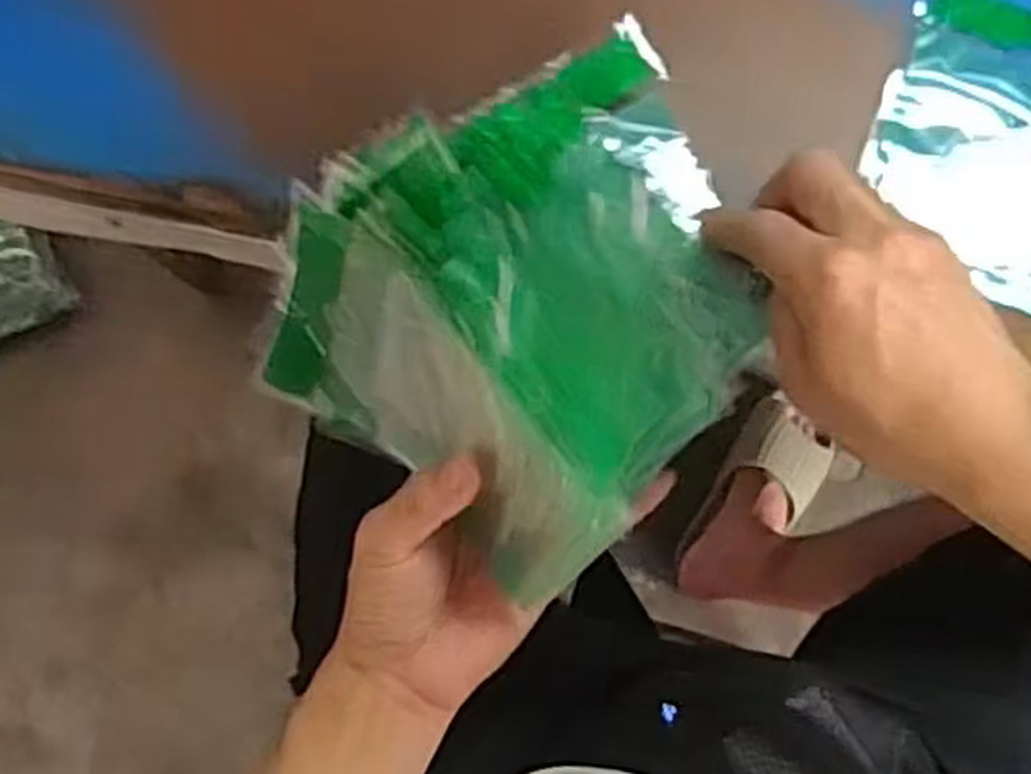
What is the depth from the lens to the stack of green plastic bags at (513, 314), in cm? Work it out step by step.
Opposite edges: (655, 56), (326, 434)
Actual size parallel to the image plane ~ 19.4 cm
Size in the image = sqrt((655 - 326)**2 + (434 - 56)**2) = 501 px
Focal length ~ 1070 px
Distance from the camera = focal length * actual size / size in the image = 1070 * 19.4 / 501 = 41.4 cm
